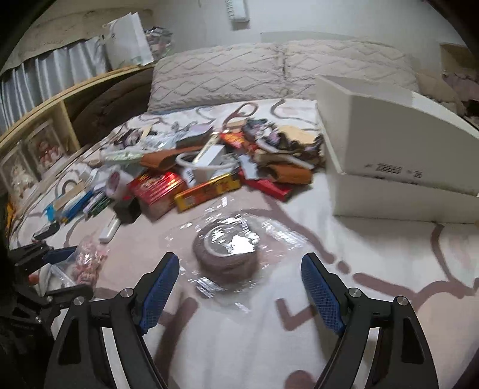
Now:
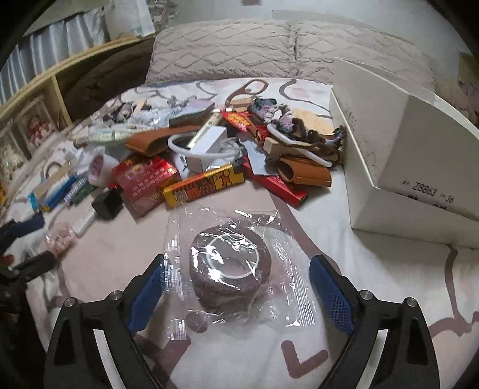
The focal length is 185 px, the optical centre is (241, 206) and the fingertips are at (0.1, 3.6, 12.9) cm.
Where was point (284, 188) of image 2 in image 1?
[272, 187]
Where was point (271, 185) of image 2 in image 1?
[261, 187]
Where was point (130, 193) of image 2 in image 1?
[147, 200]
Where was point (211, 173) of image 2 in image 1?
[213, 181]
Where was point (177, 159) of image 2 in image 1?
[185, 173]
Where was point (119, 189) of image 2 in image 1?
[137, 198]
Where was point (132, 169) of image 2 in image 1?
[146, 183]
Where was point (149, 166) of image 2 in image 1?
[161, 179]
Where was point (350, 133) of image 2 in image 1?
[327, 138]
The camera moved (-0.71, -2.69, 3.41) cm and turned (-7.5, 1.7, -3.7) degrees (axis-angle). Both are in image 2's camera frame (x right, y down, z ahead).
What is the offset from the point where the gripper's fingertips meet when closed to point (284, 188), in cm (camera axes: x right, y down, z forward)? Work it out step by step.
In image 1: (272, 187)
Lens distortion: small
With the camera's turn undone = (272, 187) rotated by (7.5, -1.7, 3.7) degrees = (269, 164)
Shift in y = 164 - 188 = -24 px
Pixels from centre = 164 - 206 = -42 px
Depth = (focal length * move down - pixels from centre * move ahead) / shift = (185 * (-2.69) - (-42) * 3.41) / (-24) = (-497.65 - (-143.22)) / (-24) = -354.43 / (-24) = 14.8 cm
Right of the camera = (x - centre x) * depth / focal length = (284 - 241) * 14.8 / 185 = 3.4 cm
Down from the camera = (y - centre y) * depth / focal length = (188 - 206) * 14.8 / 185 = -1.4 cm
Offset = (right, down, depth) - fingertips = (3.4, -1.4, 14.8) - (0.1, 3.6, 12.9) = (3.3, -5.0, 1.9) cm
If I closed now, would that point be between the fingertips? no
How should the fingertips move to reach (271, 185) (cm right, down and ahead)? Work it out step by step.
In image 1: (261, 187)
Lens distortion: small
With the camera's turn undone = (261, 187) rotated by (7.5, -1.7, 3.7) degrees = (258, 163)
Shift in y = 163 - 185 = -22 px
Pixels from centre = 163 - 206 = -43 px
Depth = (focal length * move down - pixels from centre * move ahead) / shift = (185 * (-2.69) - (-43) * 3.41) / (-22) = (-497.65 - (-146.63)) / (-22) = -351.02 / (-22) = 16.0 cm
Right of the camera = (x - centre x) * depth / focal length = (271 - 241) * 16.0 / 185 = 2.6 cm
Down from the camera = (y - centre y) * depth / focal length = (185 - 206) * 16.0 / 185 = -1.8 cm
Offset = (right, down, depth) - fingertips = (2.6, -1.8, 16.0) - (0.1, 3.6, 12.9) = (2.5, -5.4, 3.1) cm
If I closed now, would that point be between the fingertips? no
